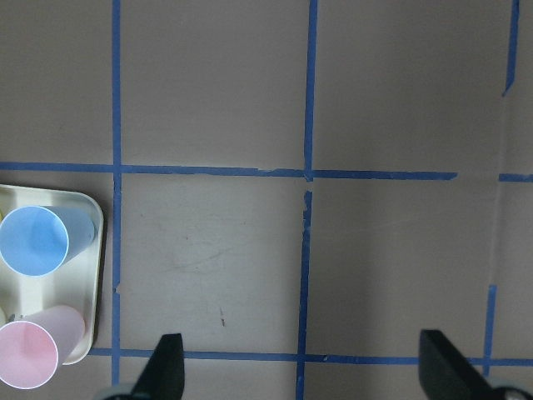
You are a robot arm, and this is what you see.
(1) Operator check: the cup at column 37, row 342 left or right of TCP?
1) left
2) right
Solution: 1
(2) After going 0.2 m forward, am I still short of the cup at column 37, row 342?
1) Yes
2) No
Solution: 1
